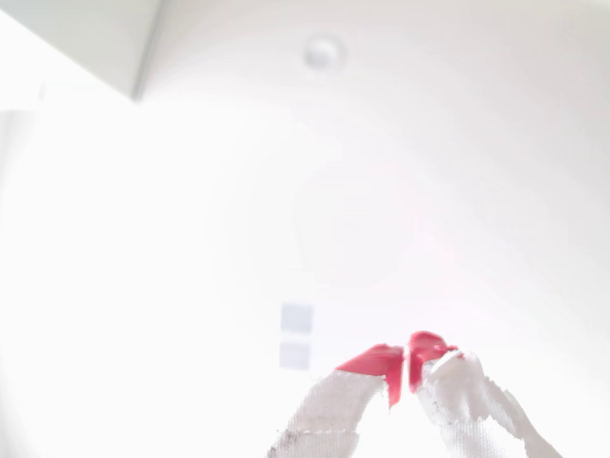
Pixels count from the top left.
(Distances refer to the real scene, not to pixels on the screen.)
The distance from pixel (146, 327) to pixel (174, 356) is 5 cm.
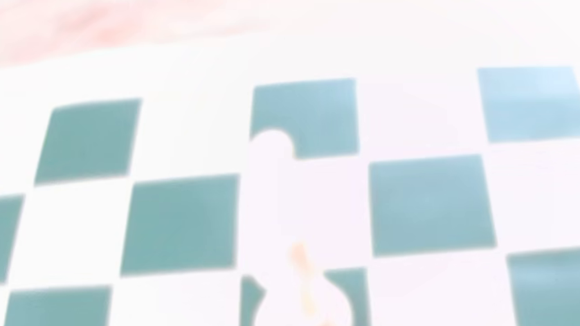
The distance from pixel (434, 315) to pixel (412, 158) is 6 cm.
